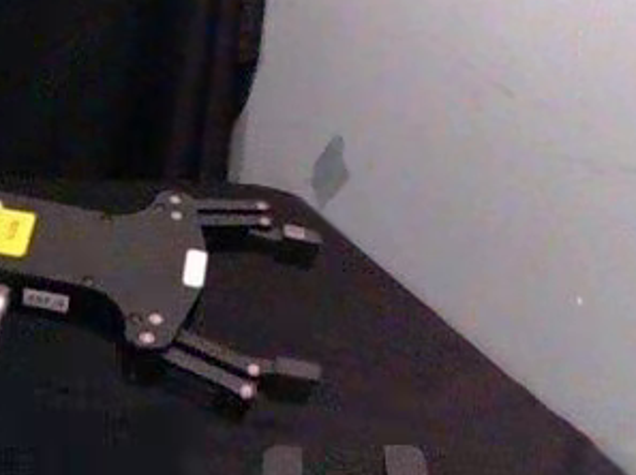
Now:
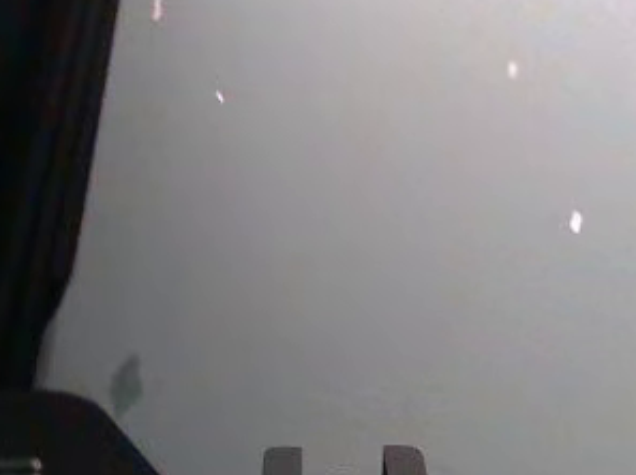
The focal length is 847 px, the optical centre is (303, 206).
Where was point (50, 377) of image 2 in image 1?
[244, 171]
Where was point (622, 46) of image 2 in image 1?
out of view
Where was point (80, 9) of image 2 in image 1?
out of view
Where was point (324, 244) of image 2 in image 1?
out of view
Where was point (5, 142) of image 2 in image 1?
out of view
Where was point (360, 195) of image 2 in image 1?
out of view
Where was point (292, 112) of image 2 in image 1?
out of view
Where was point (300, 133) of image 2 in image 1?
out of view
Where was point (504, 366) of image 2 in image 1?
out of view
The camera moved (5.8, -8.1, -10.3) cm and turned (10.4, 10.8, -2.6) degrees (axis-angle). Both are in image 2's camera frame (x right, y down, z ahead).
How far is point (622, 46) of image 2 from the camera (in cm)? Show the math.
In image 1: out of view, so can't triangulate
Estimated depth ~ 48.7 cm
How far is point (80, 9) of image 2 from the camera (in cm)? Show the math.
In image 1: out of view, so can't triangulate
Estimated depth ~ 100.4 cm
